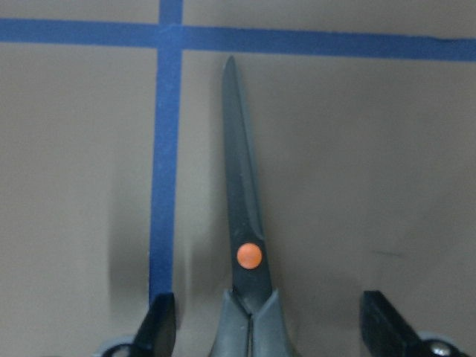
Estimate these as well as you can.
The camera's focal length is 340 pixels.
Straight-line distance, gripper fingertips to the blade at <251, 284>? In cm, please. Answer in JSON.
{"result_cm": 2.6}
